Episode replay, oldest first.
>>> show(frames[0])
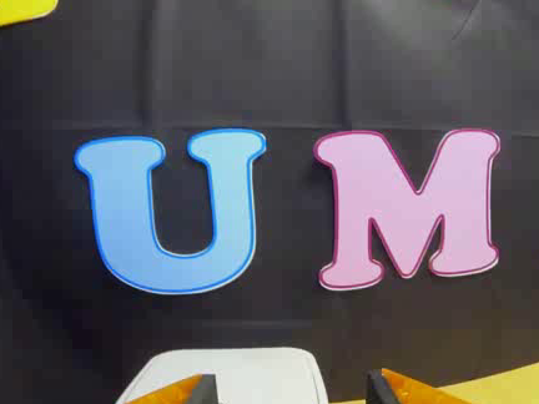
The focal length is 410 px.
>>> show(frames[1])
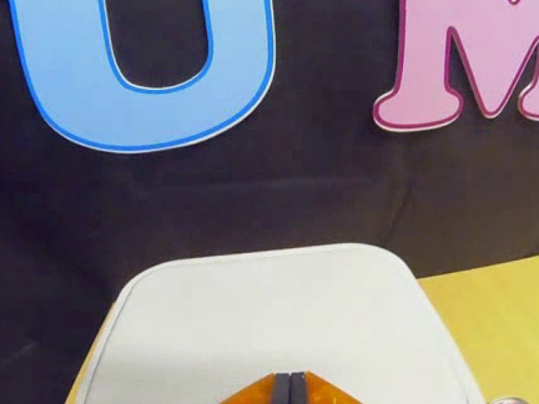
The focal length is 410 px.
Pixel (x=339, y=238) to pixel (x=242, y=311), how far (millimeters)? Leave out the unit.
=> 348
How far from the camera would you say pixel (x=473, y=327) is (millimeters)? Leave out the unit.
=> 532
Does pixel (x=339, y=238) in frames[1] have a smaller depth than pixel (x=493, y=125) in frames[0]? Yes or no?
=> Yes.
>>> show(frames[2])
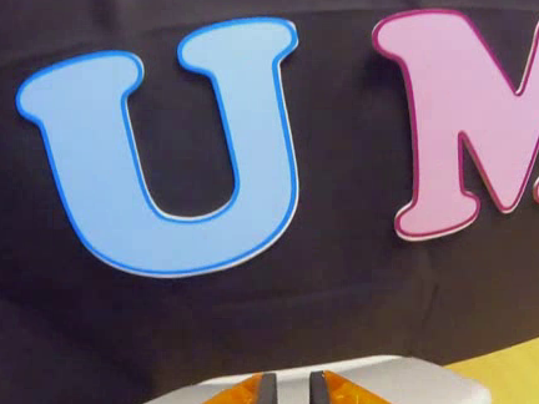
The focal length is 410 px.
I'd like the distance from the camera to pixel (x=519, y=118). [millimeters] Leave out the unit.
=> 423
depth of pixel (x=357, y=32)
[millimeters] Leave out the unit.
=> 398
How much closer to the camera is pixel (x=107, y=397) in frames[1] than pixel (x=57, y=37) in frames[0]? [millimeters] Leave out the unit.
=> 460
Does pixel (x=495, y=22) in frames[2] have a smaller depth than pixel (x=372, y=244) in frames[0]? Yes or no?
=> Yes.
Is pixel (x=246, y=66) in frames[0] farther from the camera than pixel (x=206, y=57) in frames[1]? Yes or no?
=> Yes.
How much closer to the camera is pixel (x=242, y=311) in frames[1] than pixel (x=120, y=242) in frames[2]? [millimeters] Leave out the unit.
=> 223
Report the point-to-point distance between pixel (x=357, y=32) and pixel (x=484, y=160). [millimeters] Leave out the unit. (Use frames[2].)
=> 236
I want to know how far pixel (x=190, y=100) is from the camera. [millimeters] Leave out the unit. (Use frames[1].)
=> 416
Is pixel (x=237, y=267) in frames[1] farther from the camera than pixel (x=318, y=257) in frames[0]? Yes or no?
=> No.
